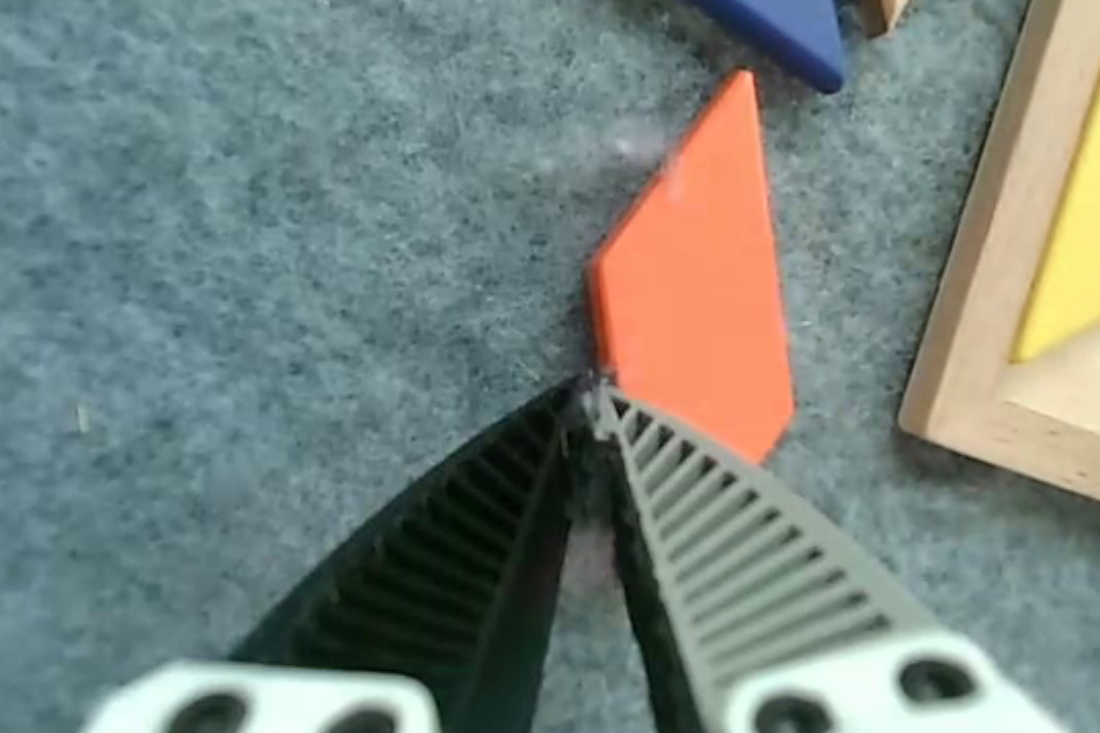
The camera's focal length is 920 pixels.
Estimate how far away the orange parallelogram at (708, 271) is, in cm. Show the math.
Physical span ≈ 2.6 cm
Endpoints: (586, 287), (777, 263)
Span in pixels = √((777 - 586)² + (287 - 263)²) = 193 px
Distance from the camera = focal length × physical span / span in pixels = 920 × 2.6 / 193 = 12.4 cm
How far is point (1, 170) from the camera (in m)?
0.109
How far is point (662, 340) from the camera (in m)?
0.121
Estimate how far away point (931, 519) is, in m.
0.141
